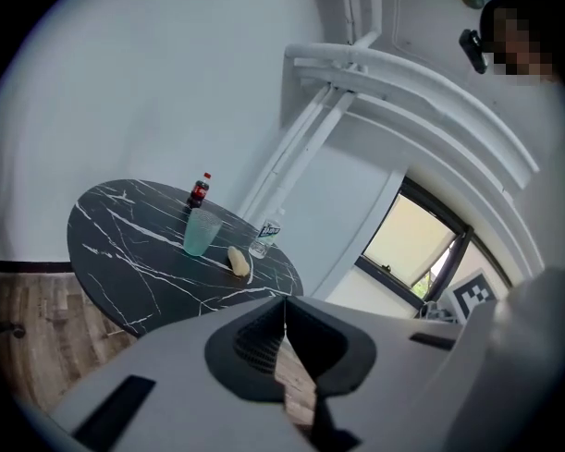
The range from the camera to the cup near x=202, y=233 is 28.4 cm.
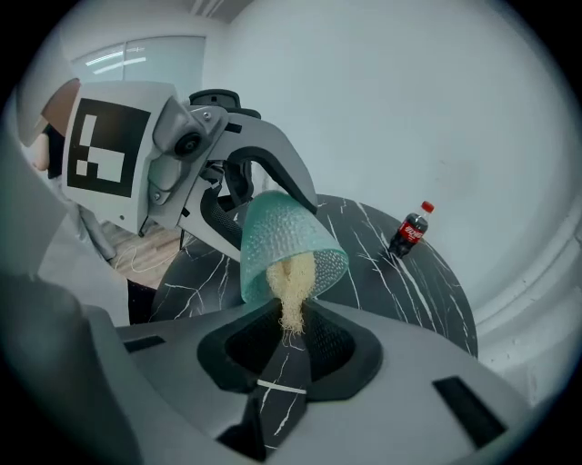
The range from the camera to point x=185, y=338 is 3.8 cm.
